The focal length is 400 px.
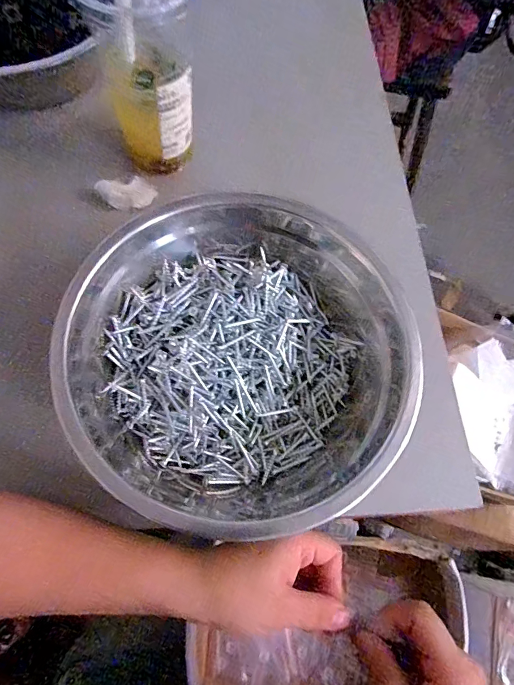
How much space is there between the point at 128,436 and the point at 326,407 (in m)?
0.158

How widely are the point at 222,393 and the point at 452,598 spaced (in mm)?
285

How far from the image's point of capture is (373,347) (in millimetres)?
340

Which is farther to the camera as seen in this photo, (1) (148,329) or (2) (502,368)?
(2) (502,368)

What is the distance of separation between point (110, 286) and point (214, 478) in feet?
0.543

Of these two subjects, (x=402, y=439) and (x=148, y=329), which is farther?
(x=148, y=329)

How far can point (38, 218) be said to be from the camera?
1.606 ft

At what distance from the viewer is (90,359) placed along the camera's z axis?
30.1 centimetres

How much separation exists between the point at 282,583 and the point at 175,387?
150mm

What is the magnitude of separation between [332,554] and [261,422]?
10.6cm

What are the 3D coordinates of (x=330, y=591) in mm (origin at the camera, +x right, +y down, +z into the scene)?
(51, 174, 273)

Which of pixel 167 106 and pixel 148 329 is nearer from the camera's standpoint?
pixel 148 329

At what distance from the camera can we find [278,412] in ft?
1.032

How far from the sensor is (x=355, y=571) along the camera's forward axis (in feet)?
1.372

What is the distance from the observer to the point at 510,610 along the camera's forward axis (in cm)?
49.5

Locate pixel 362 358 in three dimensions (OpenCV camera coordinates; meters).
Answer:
(0.086, 0.014, 0.337)

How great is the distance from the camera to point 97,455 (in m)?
0.252

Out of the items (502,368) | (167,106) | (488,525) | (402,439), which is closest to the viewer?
(402,439)

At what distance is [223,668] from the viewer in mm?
373

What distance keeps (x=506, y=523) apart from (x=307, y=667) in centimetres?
53.7

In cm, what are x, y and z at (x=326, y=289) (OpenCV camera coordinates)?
(6.1, -4.6, 36.3)

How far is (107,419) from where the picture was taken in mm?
293

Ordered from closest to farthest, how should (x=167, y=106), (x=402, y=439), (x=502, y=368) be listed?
(x=402, y=439), (x=167, y=106), (x=502, y=368)
